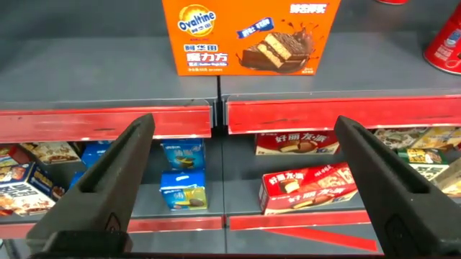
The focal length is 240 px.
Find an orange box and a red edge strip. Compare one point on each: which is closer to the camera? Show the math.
Orange box: at (238, 37), depth ≈ 26.5 cm
Red edge strip: at (204, 223), depth ≈ 60.0 cm
Compare the depths: 26.5 < 60.0
Answer: orange box
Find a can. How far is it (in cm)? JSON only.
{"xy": [442, 53], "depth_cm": 30.2}
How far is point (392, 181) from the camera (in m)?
0.08
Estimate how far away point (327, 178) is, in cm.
54.0
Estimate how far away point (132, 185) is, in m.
0.10
